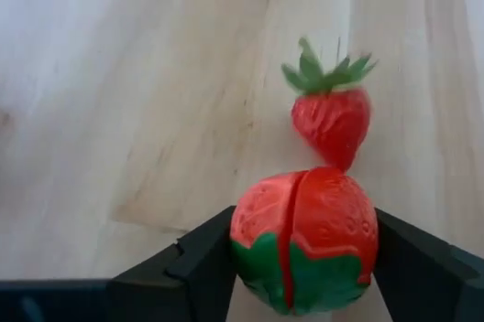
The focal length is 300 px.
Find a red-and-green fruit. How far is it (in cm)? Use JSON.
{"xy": [304, 224], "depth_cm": 7.4}
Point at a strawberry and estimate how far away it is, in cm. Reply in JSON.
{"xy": [333, 109], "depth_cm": 10.5}
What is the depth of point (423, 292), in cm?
7.0
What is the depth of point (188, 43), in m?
0.142
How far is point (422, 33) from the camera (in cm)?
16.0
